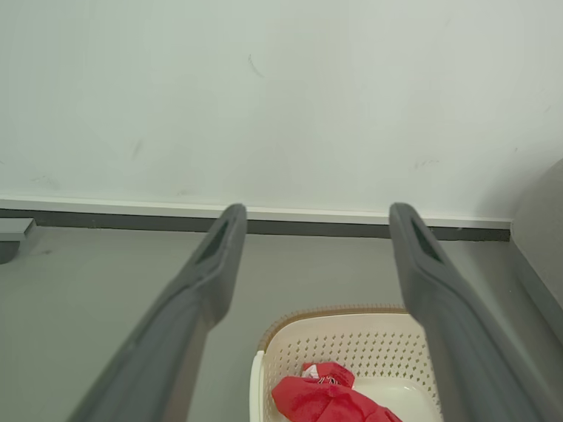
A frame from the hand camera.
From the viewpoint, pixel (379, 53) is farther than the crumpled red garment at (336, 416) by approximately 4.5 in.
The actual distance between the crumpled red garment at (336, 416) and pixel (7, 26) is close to 28.4 in.
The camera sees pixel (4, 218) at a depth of 25.3 in.
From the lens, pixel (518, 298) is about 27.2 in away.
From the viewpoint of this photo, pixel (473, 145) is 27.1 in away.
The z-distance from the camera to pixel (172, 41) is 22.1 in.
